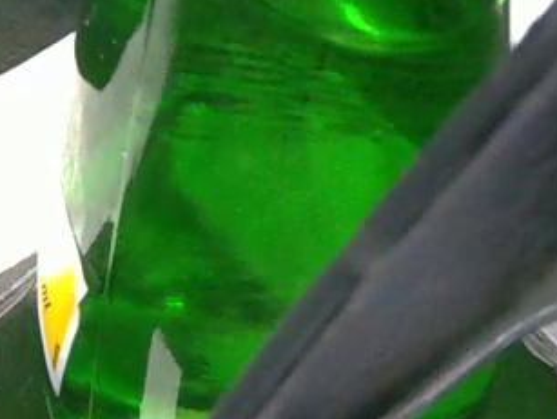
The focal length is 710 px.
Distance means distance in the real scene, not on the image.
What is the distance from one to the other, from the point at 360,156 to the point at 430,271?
0.114 feet

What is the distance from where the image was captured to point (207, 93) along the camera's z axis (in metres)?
0.067

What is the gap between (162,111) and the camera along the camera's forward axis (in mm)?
68

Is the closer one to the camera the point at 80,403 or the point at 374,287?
the point at 374,287

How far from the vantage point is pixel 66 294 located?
8.3cm

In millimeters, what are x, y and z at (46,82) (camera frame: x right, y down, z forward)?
(-89, -49, 273)

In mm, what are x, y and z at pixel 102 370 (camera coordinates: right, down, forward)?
(-20, 18, 81)

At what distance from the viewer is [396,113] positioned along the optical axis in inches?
2.66

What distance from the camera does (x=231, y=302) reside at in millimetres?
74

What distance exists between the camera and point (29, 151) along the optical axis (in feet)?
0.850

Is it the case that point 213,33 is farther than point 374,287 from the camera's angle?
Yes

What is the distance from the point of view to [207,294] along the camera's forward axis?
0.243ft

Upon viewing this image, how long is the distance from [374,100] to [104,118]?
0.091 feet

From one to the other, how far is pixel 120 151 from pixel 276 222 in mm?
17

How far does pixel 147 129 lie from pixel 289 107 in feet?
0.047

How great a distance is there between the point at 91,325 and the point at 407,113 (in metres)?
0.042

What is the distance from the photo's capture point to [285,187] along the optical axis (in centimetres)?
6.9

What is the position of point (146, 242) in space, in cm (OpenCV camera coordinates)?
(-1.4, 0.3, 7.4)

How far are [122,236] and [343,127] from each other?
2.6 cm

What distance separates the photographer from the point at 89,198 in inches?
3.03
